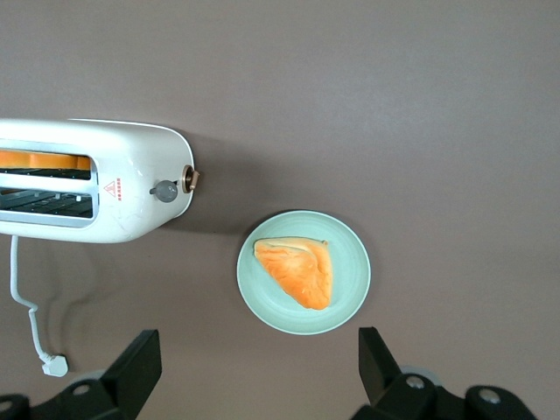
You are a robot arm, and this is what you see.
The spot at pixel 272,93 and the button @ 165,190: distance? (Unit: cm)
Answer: 21.2
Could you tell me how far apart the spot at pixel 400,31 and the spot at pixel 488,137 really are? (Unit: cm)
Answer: 19.0
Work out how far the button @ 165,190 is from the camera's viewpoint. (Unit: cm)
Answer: 36.2
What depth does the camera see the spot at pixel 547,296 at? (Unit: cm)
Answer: 51.0
